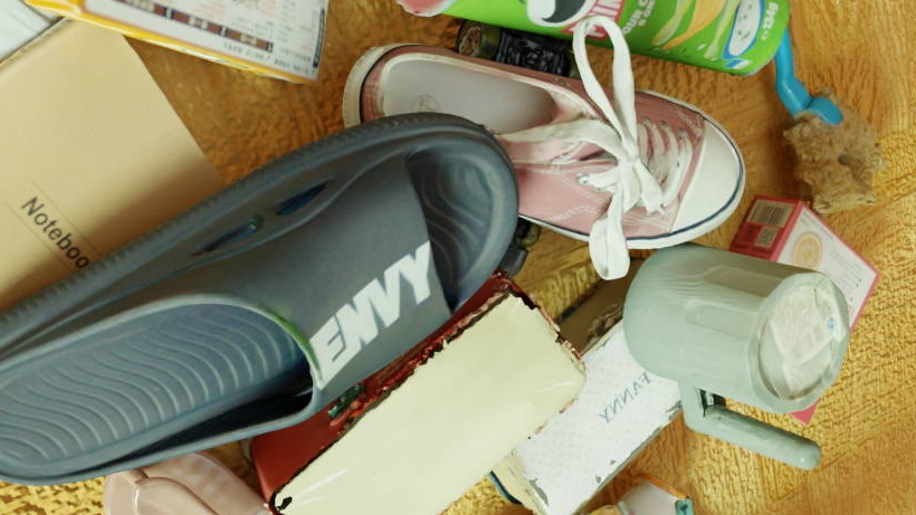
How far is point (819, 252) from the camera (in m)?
0.704
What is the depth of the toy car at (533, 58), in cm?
55.6
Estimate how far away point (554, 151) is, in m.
0.474
